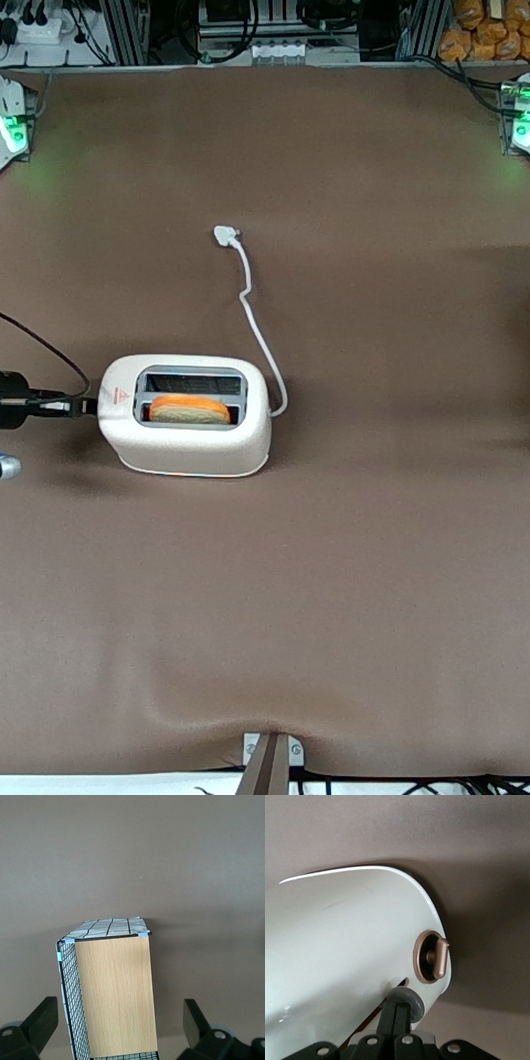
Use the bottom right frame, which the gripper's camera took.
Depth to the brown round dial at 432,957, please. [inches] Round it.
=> 8 in or so.
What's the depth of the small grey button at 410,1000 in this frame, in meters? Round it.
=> Somewhere near 0.16 m.
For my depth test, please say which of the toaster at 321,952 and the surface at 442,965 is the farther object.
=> The surface at 442,965, I'd say.
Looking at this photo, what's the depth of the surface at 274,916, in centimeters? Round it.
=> Close to 17 cm.
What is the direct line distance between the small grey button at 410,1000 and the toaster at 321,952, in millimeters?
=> Around 56 mm, point to point.
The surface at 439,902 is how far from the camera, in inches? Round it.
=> Roughly 9 in from the viewpoint.
